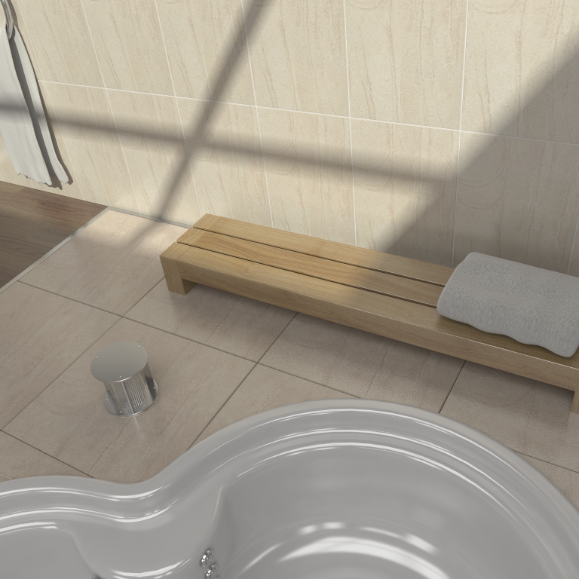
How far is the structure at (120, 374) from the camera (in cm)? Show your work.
Endpoints: (112, 344), (140, 412)
Actual size ~ 19.6 cm
Apparent size = sqrt((140 - 112)**2 + (412 - 344)**2) = 74 px
Focal length ~ 670 px
Distance from the camera = focal length * actual size / apparent size = 670 * 19.6 / 74 = 177.5 cm
